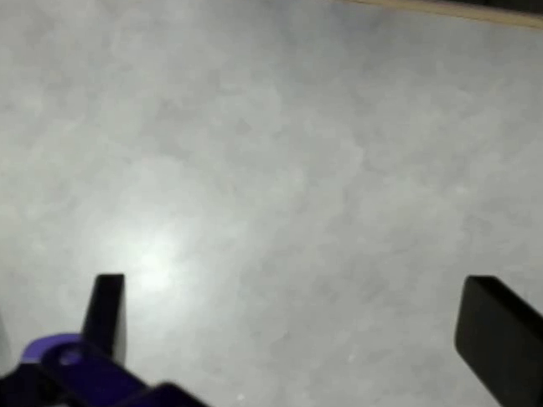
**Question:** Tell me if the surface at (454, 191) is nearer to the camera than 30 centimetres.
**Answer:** no

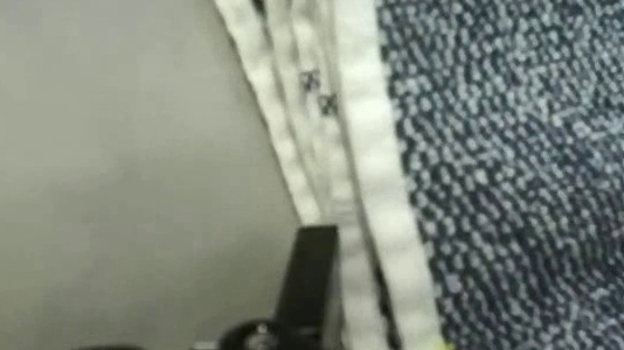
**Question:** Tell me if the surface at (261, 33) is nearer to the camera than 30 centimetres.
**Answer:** yes

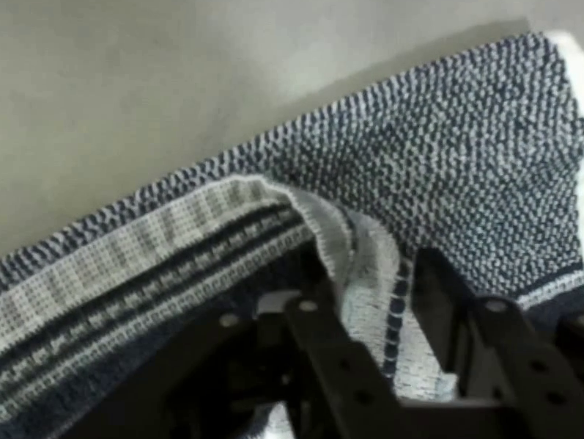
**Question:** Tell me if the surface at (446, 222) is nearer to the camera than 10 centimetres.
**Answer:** no

